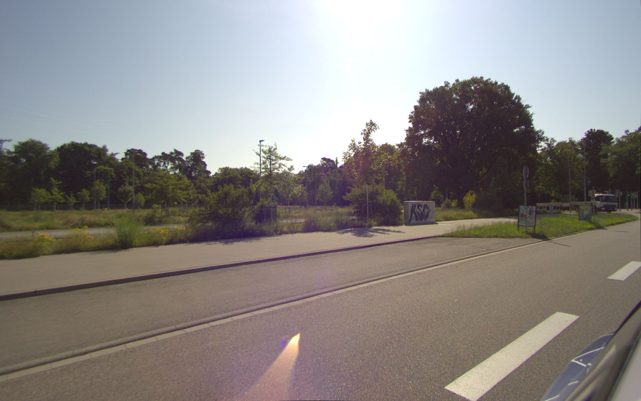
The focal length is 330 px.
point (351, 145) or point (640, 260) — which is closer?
point (640, 260)

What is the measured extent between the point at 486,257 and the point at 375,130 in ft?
43.7

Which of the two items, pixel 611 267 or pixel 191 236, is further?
pixel 191 236

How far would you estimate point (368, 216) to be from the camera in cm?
2098

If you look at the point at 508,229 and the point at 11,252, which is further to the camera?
the point at 508,229

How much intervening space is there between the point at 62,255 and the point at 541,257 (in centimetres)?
1319

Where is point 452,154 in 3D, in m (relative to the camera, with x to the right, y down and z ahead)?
(19.35, -5.73, 47.18)

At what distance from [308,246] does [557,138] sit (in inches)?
3042

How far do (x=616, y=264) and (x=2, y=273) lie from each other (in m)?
13.5

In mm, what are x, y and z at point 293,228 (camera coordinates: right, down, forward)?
(-1054, 1379, 15219)

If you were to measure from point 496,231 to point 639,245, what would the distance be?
4.46m

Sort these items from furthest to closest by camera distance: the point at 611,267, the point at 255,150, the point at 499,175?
the point at 499,175 → the point at 255,150 → the point at 611,267

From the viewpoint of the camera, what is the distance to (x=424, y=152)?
4959 centimetres

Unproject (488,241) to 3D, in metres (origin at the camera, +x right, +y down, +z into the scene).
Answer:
(6.43, 1.59, 12.34)

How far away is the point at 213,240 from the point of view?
1243 centimetres

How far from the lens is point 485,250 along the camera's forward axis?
9913 mm

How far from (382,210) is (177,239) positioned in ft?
41.9

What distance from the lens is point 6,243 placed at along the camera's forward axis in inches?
354

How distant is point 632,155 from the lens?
77808 mm

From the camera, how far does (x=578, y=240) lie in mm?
12835

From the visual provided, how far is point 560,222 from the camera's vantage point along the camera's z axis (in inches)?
771

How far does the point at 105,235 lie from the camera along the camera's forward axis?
10414 mm

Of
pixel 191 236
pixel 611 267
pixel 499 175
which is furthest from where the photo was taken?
pixel 499 175
